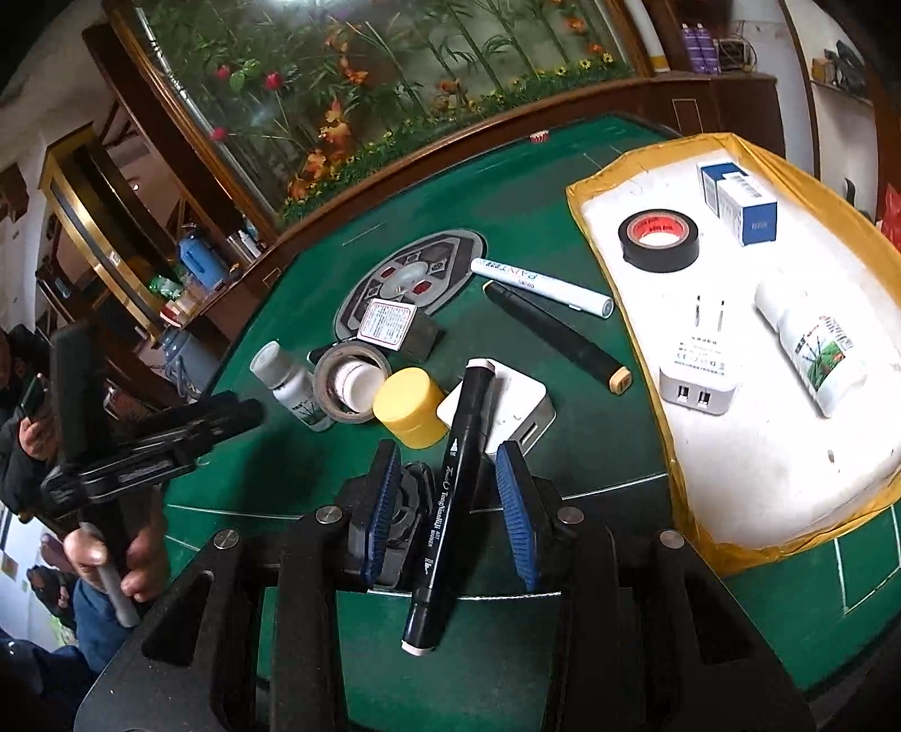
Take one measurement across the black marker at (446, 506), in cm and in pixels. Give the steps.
True size: about 1.5 cm
Endpoints: (434, 503), (468, 511)
Size in the image = sqrt((468 - 434)^2 + (511 - 503)^2) = 35 px
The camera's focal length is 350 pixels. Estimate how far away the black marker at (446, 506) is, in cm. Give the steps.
Depth = focal length * true size / size in the image = 350 * 1.5 / 35 = 15.0 cm
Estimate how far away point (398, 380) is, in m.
0.21
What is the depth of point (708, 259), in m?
0.18
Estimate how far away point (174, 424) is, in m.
0.20
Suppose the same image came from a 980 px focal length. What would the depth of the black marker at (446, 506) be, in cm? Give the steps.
Depth = focal length * true size / size in the image = 980 * 1.5 / 35 = 42.0 cm
